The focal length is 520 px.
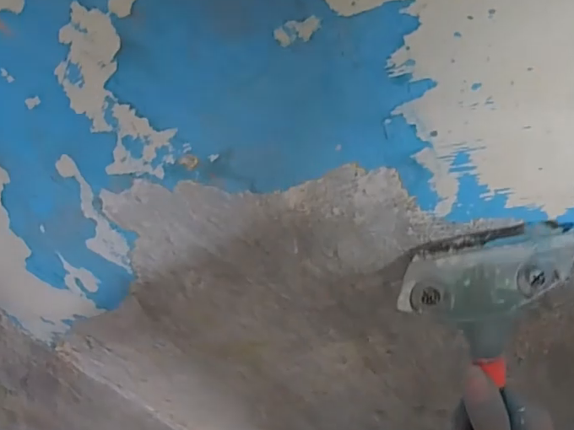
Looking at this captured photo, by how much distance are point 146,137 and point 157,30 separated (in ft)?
0.210

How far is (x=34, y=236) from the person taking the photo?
33.8cm

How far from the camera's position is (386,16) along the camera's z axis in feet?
0.612

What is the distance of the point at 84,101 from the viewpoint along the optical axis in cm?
23.9

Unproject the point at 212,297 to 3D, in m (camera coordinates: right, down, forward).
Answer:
(-0.054, 0.058, 0.371)

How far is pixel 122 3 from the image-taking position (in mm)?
196

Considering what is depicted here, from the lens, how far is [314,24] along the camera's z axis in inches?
7.66

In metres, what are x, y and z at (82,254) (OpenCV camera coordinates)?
(-0.145, 0.021, 0.349)

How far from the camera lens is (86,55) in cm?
21.9

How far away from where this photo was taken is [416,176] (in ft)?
0.811

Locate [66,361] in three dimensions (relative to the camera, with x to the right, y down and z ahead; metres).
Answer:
(-0.239, 0.141, 0.503)

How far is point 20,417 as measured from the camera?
433 mm

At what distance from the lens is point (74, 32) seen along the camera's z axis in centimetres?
20.9
